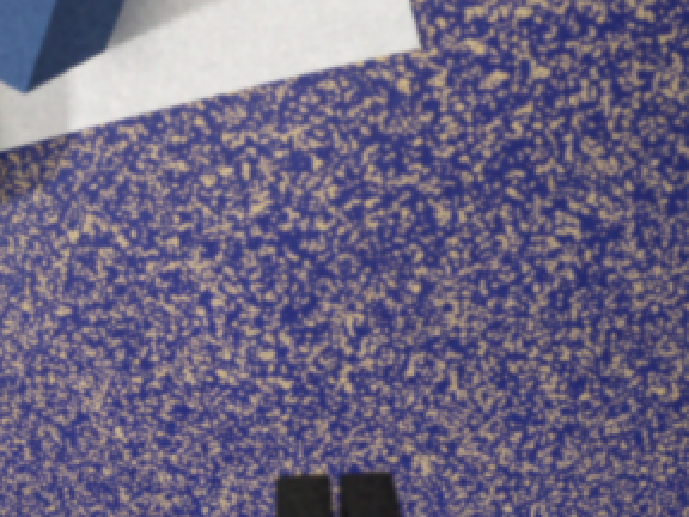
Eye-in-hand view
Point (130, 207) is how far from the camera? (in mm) 189 mm.
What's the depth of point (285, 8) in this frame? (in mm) 159 mm.
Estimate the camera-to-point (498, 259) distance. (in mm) 185 mm.
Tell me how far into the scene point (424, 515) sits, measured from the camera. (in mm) 233 mm.
